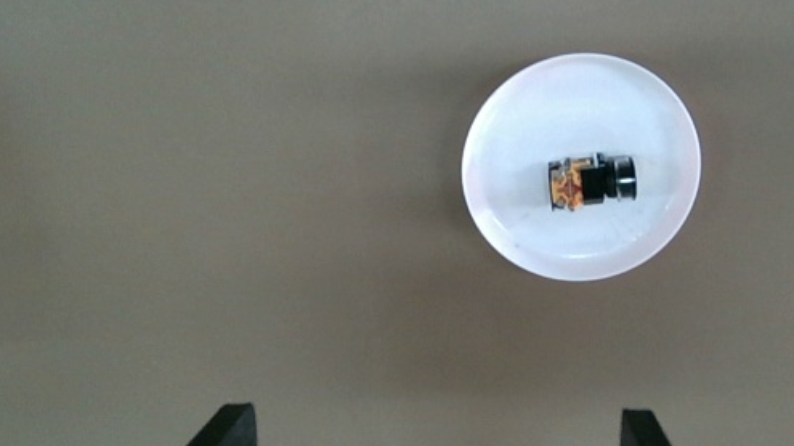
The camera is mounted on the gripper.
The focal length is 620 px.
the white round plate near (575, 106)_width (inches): 7.2
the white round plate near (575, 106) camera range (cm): 47.8
